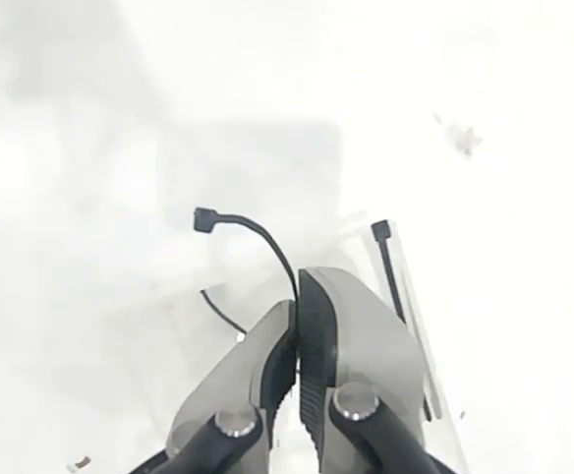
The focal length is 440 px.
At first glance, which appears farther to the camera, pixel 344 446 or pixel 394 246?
pixel 394 246

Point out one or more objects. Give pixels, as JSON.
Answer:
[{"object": "black zip tie", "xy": [264, 235]}]

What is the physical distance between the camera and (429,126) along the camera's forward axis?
15.9cm

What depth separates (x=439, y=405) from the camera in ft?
0.554

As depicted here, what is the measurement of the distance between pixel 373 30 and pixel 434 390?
0.441ft

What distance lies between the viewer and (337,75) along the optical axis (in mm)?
160

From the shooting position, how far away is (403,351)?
0.315 feet

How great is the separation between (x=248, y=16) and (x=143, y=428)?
0.540 ft

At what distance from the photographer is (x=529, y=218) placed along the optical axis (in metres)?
0.159

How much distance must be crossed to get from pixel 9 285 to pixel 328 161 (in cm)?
13.6

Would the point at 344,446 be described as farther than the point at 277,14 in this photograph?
No

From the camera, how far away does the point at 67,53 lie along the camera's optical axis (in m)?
0.166

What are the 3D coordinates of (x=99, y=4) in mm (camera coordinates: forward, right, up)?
(164, -64, 78)

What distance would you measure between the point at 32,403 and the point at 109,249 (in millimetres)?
78

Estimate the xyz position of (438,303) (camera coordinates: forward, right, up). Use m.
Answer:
(0.165, 0.058, -0.027)

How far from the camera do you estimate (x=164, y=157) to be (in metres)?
0.167

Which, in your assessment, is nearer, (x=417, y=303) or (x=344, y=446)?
(x=344, y=446)

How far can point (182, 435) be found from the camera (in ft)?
0.261
